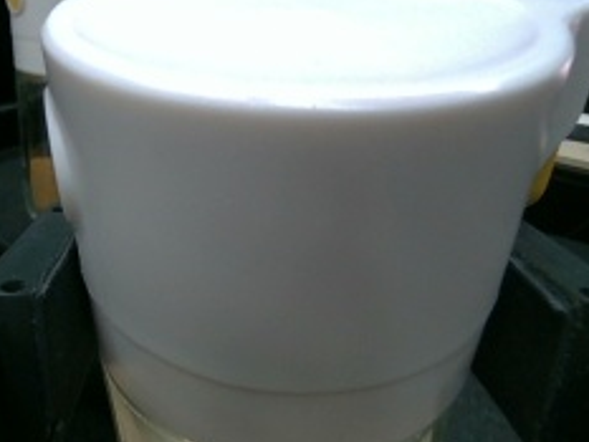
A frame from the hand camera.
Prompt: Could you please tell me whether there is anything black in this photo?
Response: Yes, there is.

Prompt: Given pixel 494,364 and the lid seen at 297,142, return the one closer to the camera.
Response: lid seen at 297,142

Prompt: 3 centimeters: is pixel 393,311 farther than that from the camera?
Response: yes

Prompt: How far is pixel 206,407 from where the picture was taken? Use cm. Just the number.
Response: 7.0

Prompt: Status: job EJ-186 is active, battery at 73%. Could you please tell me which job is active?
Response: The active job is EJ-186.

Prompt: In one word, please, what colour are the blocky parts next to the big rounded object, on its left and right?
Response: Black

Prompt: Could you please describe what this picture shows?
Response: A close-up of a large, smooth white rounded lid or cap on what appears to be a clear container, with dark blocky parts on either side.

